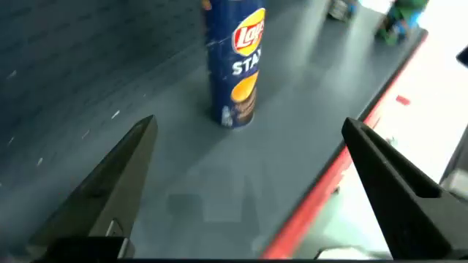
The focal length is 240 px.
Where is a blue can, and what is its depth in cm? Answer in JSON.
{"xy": [235, 17], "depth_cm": 23.0}
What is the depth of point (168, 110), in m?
0.401
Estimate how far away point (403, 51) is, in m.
0.489
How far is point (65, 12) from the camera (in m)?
0.258
